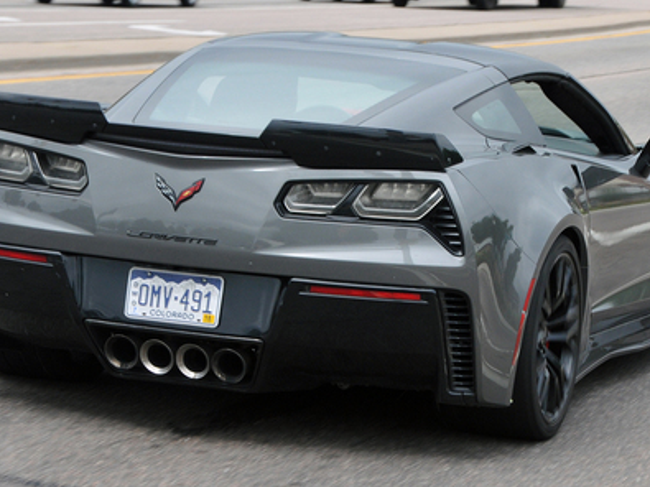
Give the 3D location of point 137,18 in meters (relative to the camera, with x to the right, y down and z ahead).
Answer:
(-3.16, -3.78, 26.50)

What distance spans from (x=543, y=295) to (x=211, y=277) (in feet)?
3.56

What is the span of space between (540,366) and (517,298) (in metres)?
0.36

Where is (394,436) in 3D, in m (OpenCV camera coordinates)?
(0.22, 0.62, 5.10)

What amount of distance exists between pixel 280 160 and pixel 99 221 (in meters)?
0.58

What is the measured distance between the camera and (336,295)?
15.1 ft

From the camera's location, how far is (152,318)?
15.5ft

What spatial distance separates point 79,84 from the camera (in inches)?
677

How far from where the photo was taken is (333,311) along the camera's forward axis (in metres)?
4.61

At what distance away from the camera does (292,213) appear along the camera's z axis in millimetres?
4634

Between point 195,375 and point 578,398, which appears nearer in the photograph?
point 195,375

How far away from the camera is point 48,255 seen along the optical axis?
483 centimetres

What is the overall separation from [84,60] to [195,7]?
13.2m

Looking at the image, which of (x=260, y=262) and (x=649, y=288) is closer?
(x=260, y=262)

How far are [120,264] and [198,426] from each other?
2.12 ft

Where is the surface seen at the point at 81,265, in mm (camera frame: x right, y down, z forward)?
(-742, 68, 4814)

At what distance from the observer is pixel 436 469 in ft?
15.6

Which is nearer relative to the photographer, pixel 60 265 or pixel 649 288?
pixel 60 265

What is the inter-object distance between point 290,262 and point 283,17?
2482cm

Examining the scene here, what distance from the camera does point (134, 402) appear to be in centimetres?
538

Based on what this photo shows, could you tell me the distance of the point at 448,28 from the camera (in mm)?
27243
